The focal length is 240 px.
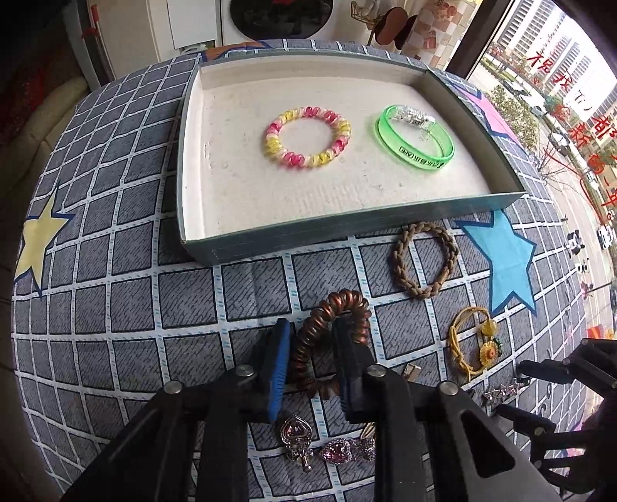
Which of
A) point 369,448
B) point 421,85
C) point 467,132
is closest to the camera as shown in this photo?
point 369,448

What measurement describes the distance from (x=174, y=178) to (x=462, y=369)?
249mm

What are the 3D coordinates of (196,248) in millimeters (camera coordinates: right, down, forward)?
(-55, -7, 106)

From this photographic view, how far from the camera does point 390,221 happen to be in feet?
0.465

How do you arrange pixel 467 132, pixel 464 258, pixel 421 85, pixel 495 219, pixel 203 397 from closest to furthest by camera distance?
pixel 203 397
pixel 464 258
pixel 495 219
pixel 467 132
pixel 421 85

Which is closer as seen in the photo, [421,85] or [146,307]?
[146,307]

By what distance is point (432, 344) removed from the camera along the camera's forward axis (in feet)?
0.443

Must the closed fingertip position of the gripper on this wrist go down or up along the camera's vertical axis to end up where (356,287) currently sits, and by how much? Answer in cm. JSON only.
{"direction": "up", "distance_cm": 2.0}

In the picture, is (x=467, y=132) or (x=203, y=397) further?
(x=467, y=132)

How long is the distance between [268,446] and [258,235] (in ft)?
0.384

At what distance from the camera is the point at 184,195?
0.115 meters

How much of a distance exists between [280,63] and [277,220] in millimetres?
190

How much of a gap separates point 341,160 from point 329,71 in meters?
0.148

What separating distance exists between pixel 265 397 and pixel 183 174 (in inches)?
4.88

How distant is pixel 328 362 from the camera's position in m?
0.126

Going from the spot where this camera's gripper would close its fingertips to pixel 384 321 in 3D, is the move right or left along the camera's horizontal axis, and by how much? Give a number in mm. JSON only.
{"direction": "right", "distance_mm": 45}

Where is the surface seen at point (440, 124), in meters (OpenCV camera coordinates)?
(0.150, -0.161, 0.210)

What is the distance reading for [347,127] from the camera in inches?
6.61

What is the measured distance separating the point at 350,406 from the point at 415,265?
4.41 inches

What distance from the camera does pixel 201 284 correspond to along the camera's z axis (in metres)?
0.130

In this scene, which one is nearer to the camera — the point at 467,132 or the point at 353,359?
the point at 353,359

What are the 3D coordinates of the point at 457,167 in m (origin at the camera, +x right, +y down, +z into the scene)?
(0.144, -0.095, 0.188)

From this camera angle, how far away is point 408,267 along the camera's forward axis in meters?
0.150

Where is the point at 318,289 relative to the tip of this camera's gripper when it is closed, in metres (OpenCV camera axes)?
(0.004, -0.020, 0.007)

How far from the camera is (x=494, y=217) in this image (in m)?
0.181

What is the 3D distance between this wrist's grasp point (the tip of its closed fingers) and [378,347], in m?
0.043

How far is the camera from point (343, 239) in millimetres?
151
